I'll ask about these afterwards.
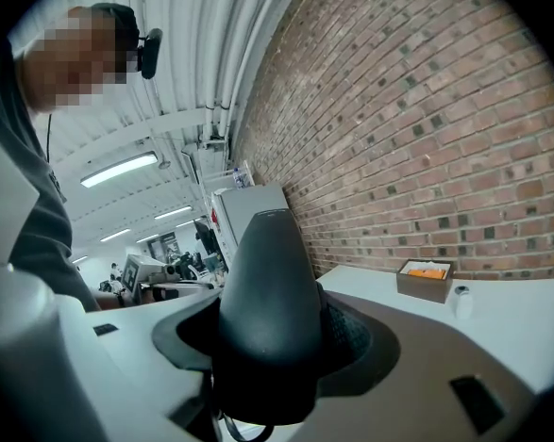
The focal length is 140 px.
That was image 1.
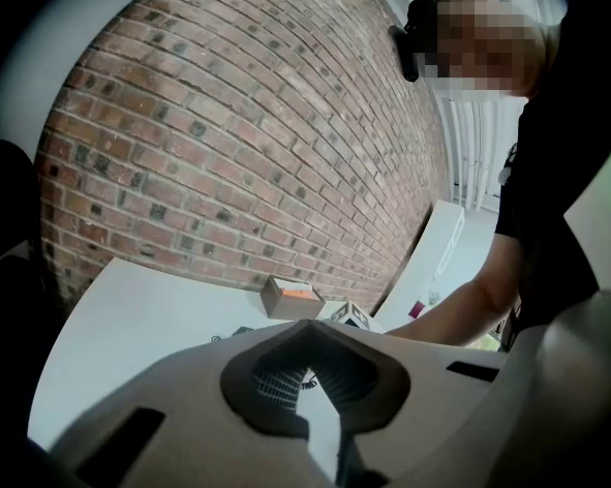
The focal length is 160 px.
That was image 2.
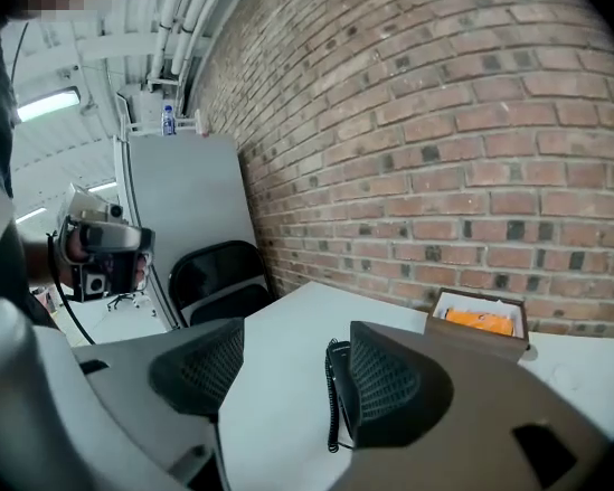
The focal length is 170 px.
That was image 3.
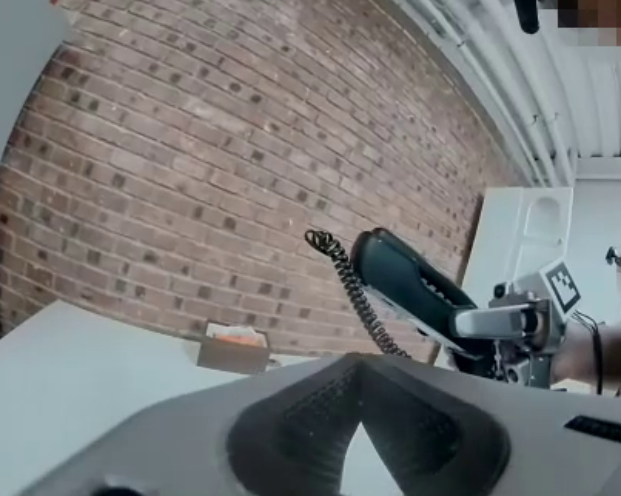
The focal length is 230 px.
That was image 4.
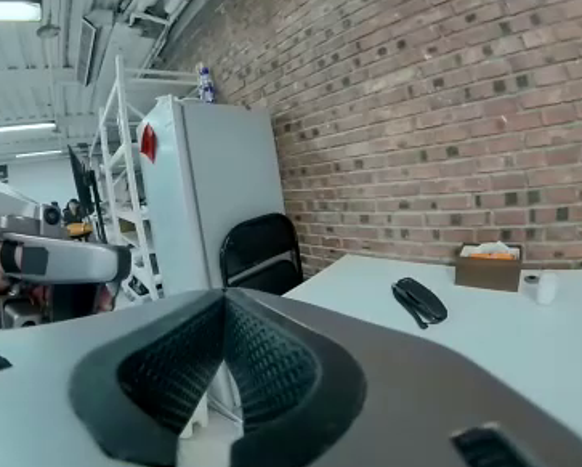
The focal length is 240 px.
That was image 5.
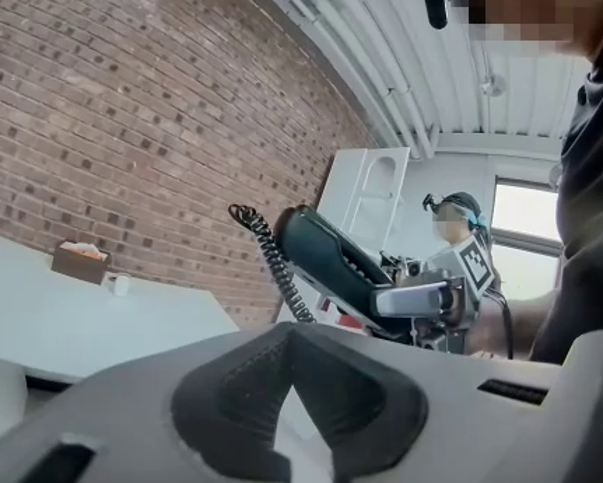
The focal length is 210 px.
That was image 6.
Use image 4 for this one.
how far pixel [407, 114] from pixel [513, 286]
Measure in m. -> 1.06
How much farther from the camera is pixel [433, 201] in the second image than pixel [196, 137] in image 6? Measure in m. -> 0.49
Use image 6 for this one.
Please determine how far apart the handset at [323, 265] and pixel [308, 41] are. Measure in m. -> 1.74
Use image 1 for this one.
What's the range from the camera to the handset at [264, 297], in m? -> 0.08
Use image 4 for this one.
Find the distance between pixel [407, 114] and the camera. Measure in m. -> 0.97
